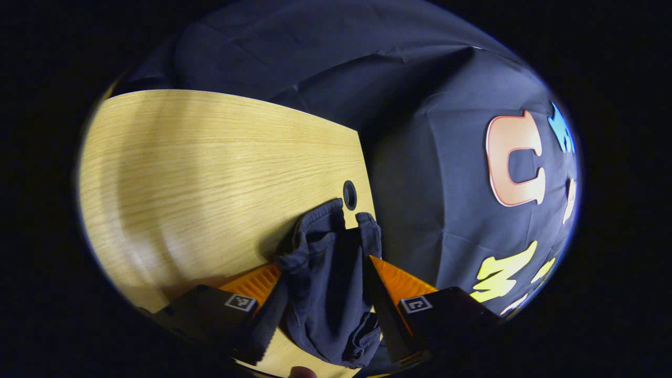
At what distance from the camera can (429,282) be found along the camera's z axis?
15.47 inches

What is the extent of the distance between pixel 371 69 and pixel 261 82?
1.032 ft

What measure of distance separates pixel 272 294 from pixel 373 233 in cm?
11.1

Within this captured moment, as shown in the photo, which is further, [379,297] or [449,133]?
[449,133]

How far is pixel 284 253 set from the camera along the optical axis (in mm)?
131

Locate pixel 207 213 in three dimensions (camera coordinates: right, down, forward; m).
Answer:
(-0.078, 0.015, 0.081)

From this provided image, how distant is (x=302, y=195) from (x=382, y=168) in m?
0.274

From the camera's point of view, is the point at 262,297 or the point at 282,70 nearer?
the point at 262,297

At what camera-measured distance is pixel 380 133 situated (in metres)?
0.386

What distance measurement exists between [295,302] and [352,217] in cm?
18.7

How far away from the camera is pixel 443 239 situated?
35.3 cm

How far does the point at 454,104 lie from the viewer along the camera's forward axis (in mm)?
277

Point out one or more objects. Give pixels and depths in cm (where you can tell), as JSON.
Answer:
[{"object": "table", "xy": [210, 168], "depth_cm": 8.6}, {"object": "jeans", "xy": [327, 286]}]

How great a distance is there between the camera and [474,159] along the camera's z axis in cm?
29.0

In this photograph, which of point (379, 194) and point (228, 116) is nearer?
point (228, 116)

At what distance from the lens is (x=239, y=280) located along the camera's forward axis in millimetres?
81

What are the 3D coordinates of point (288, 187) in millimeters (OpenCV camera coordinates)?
(-44, -6, 154)

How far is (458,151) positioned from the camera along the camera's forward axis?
0.994ft
